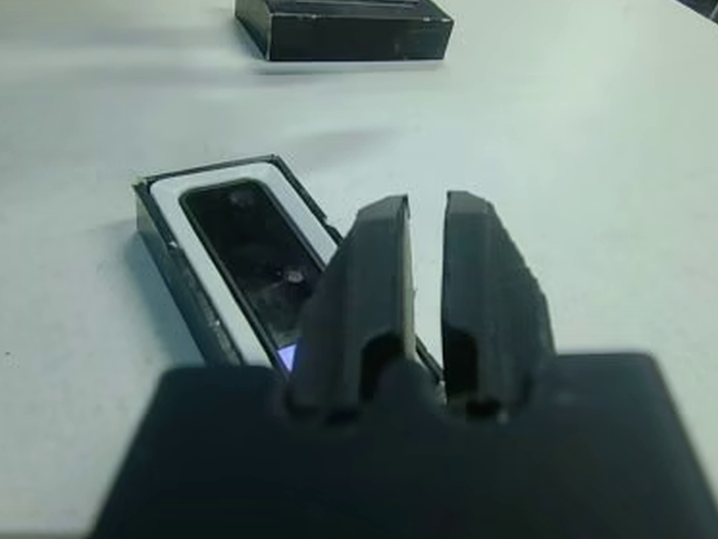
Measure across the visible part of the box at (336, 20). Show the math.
Real size ≈ 12.2 cm
Opposite edges: (237, 13), (452, 29)
Apparent size = √((452 − 237)² + (29 − 13)²) = 216 px
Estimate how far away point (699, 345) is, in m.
0.227
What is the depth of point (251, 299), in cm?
15.8
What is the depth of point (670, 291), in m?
0.248
